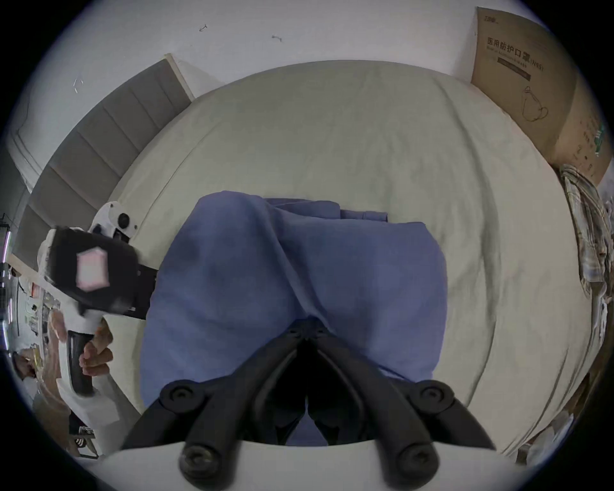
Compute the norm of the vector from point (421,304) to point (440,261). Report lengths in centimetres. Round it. 4 centimetres
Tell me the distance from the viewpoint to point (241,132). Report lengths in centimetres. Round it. 27 centimetres
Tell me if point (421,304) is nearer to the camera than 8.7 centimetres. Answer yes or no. no
